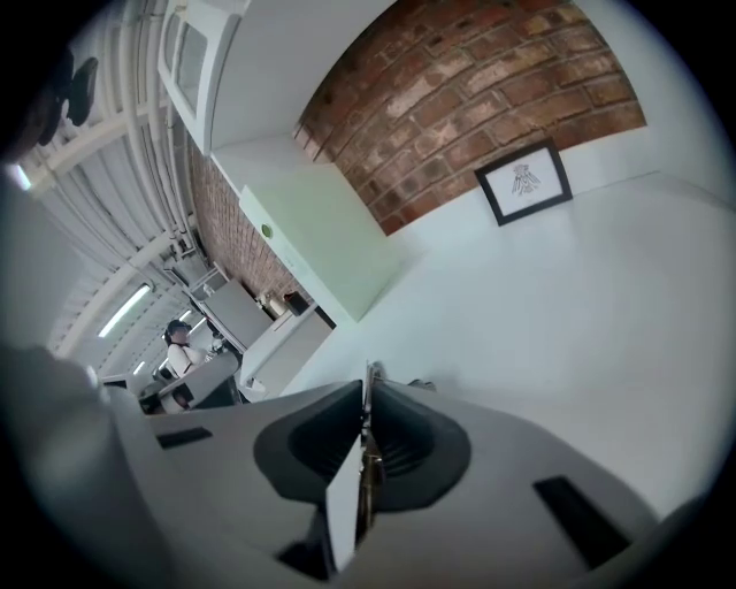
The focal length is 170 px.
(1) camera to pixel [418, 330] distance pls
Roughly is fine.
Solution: The estimated depth of pixel [418, 330] from the camera is 21 centimeters.
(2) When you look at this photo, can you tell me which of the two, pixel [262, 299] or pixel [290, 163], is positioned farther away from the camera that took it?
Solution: Comparing pixel [262, 299] with pixel [290, 163], the object at greater depth is pixel [262, 299].
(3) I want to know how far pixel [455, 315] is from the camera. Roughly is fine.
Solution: Pixel [455, 315] is at a depth of 19 centimeters.
